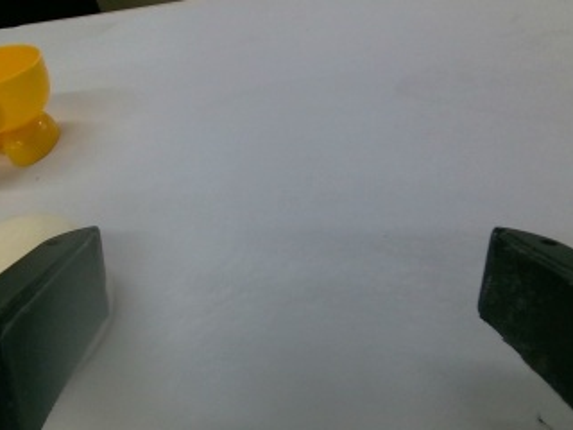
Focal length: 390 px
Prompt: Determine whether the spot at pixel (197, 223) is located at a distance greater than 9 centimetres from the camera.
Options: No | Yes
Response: Yes

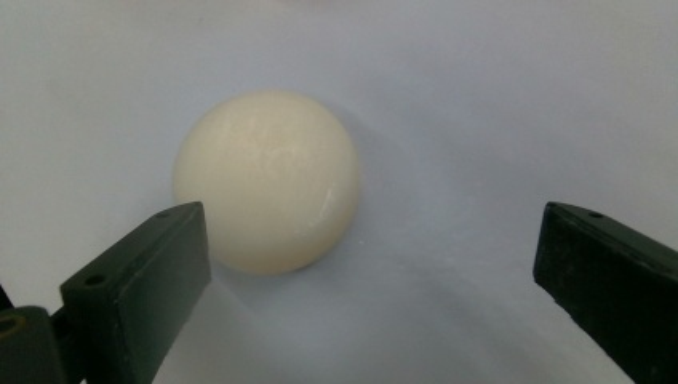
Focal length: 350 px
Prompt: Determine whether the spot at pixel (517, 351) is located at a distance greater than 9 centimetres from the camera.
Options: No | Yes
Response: Yes

